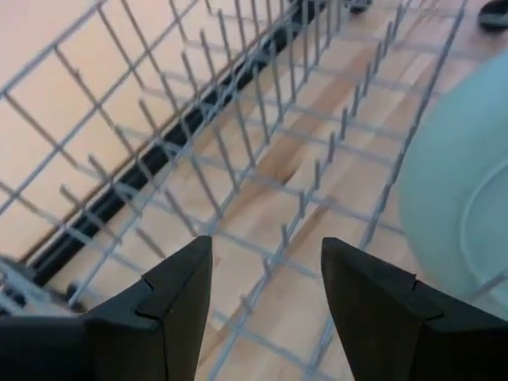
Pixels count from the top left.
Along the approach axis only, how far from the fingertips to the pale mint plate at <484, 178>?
7.0cm.
